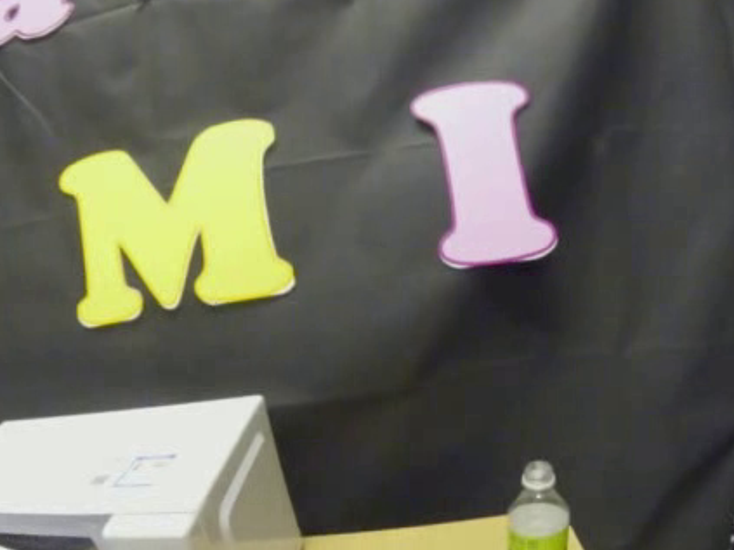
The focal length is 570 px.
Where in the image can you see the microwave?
(139,486)

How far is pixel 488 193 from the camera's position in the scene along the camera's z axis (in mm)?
783

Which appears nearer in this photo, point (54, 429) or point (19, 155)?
point (54, 429)

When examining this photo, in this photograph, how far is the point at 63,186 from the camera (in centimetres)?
81.9

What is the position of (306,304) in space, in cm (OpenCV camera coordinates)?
(-8.9, 4.8, 81.7)

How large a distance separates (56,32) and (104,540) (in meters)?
0.93

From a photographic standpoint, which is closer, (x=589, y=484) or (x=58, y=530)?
(x=58, y=530)

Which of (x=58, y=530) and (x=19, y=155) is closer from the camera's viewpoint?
(x=58, y=530)

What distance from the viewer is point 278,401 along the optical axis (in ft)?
2.70

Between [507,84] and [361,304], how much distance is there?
1.422 feet

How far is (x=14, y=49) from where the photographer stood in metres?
0.79

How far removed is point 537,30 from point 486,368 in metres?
0.60

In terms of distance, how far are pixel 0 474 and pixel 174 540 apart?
0.31 m

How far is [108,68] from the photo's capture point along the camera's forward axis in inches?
31.76

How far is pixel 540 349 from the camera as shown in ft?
2.61

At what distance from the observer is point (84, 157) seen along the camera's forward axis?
81.9 cm

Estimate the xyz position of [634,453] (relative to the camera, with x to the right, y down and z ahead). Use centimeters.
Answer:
(44.2, 31.6, 79.4)

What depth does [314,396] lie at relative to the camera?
2.683 ft
